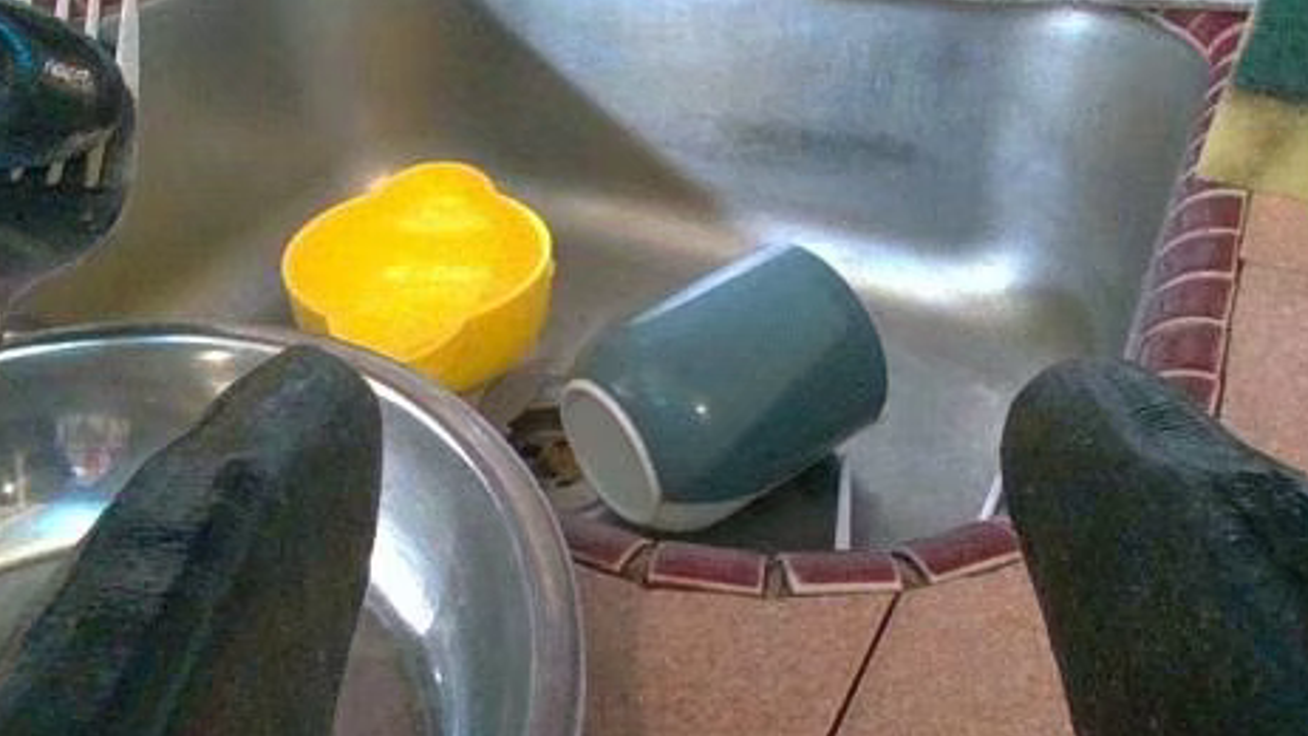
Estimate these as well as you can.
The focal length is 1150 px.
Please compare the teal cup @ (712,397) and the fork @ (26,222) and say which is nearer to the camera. The fork
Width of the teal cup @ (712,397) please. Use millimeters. 75 millimeters
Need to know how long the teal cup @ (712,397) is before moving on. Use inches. 4.4 inches
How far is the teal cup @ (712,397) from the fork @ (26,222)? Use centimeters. 23.7 centimeters
